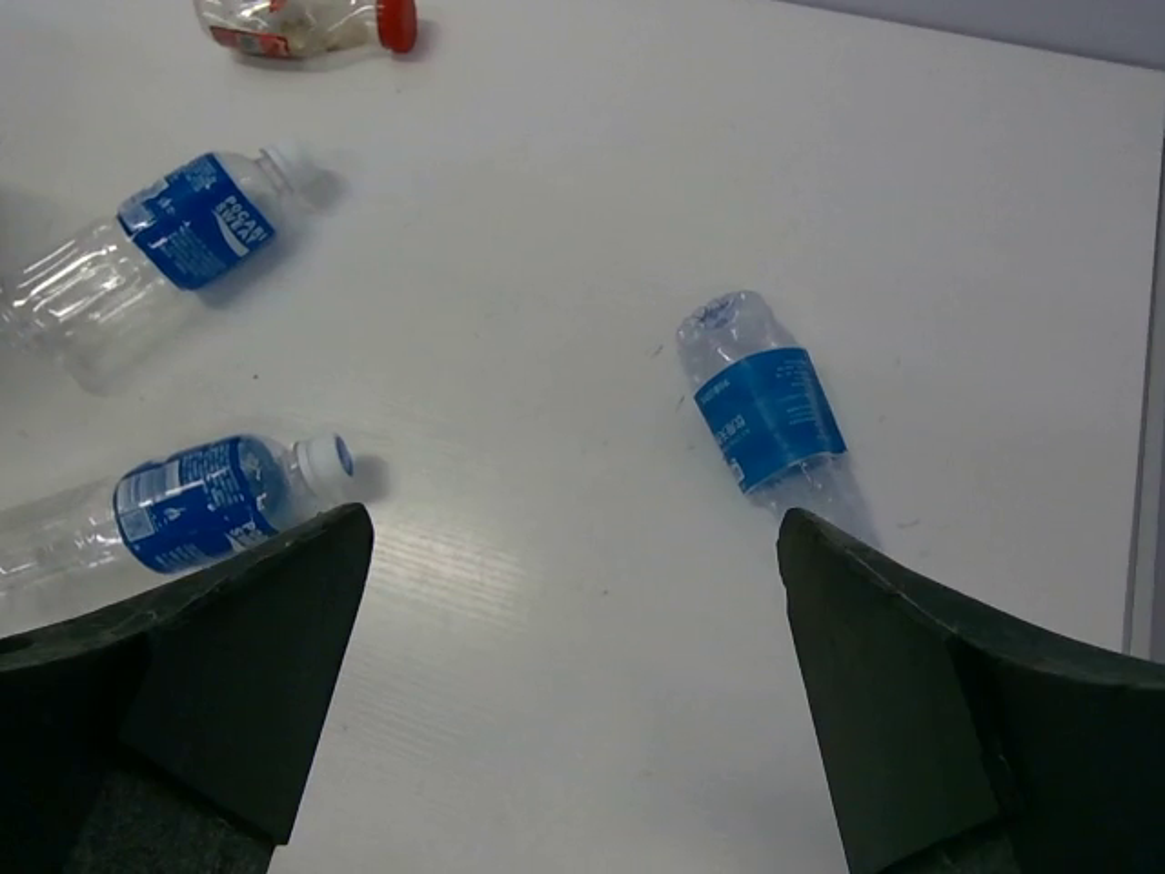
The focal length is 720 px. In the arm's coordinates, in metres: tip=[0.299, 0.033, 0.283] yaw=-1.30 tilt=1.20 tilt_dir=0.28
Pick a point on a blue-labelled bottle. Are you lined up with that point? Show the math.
Blue-labelled bottle: at (95, 545)
Going straight down, the gripper lands at: (612, 620)
Offset right in the picture ≈ -0.313 m
Offset up in the picture ≈ 0.043 m
Picture right, in the arm's axes = (cos(yaw), sin(yaw)) = (cos(-1.30), sin(-1.30)) = (0.267, -0.964)
Picture up, in the arm's axes = (-sin(yaw), cos(yaw)) = (0.964, 0.267)
Move = offset right * picture right + offset up * picture up = -0.313 * (0.267, -0.964) + 0.043 * (0.964, 0.267) = (-0.042, 0.313) m
Goal = tip + move = (0.299, 0.033) + (-0.042, 0.313) = (0.257, 0.346) m
Length of the move = sqrt((-0.042)^2 + 0.313^2) = 0.316 m
Lined up (within 0.02 m)? 0.316 >= 0.02, so no
